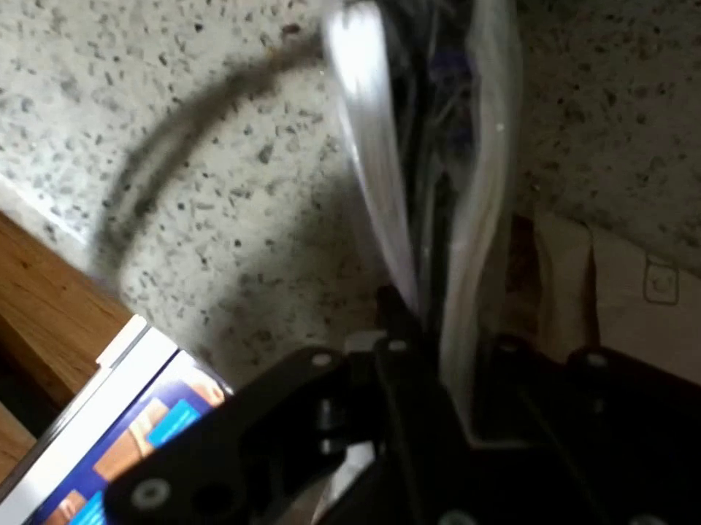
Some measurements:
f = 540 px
the speckled counter at (237,190) distance from lens: 0.163 m
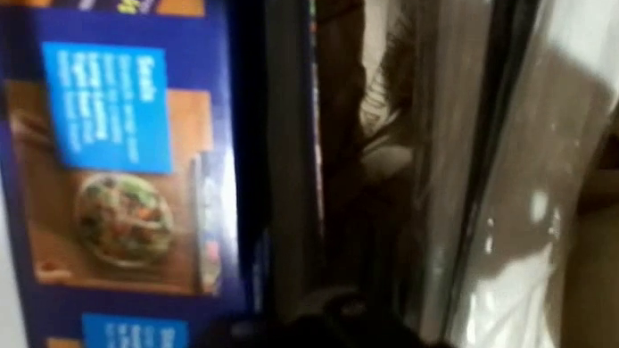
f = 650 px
the blue plastic-wrap box at (108,220) distance from lens: 0.158 m
